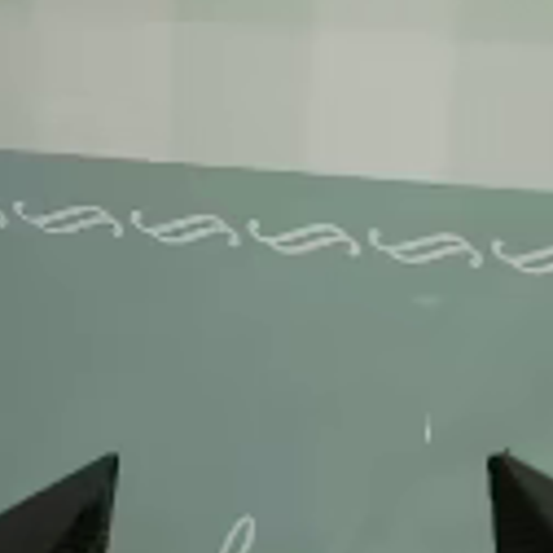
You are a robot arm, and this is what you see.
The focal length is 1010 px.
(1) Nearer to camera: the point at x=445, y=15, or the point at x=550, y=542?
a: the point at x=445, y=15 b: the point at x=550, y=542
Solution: b
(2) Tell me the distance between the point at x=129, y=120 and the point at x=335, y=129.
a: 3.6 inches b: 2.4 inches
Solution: b
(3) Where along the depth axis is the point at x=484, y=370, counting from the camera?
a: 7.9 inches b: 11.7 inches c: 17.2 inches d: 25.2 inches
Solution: b
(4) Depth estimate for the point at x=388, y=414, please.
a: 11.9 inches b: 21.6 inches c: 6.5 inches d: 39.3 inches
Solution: a
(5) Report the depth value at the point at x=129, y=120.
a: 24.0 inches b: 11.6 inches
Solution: b
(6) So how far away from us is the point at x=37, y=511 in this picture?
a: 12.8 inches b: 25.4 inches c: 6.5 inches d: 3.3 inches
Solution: c
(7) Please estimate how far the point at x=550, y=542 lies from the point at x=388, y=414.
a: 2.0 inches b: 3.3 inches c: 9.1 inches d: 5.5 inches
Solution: d
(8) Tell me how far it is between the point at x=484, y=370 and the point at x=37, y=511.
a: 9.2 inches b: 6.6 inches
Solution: b
